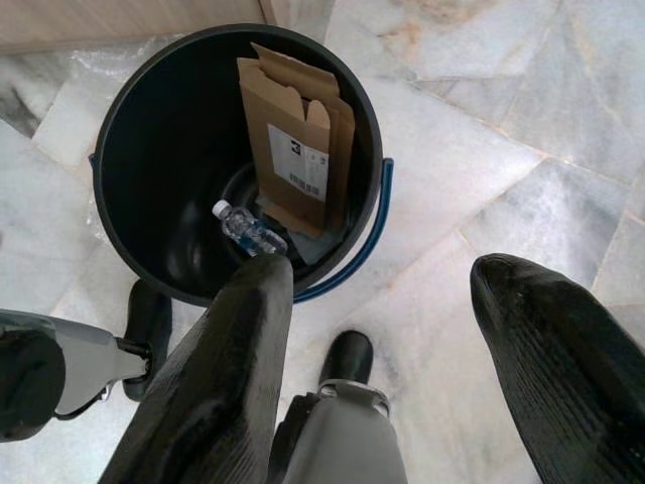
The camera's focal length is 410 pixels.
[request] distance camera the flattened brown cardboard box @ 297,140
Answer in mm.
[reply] The flattened brown cardboard box @ 297,140 sits about 475mm away.
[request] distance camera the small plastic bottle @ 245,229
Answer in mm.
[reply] The small plastic bottle @ 245,229 sits about 646mm away.
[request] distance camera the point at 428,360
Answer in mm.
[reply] The point at 428,360 sits about 639mm away.
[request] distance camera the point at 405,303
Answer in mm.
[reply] The point at 405,303 sits about 651mm away.
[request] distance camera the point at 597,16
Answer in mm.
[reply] The point at 597,16 sits about 680mm away.
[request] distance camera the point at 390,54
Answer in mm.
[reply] The point at 390,54 sits about 699mm away.
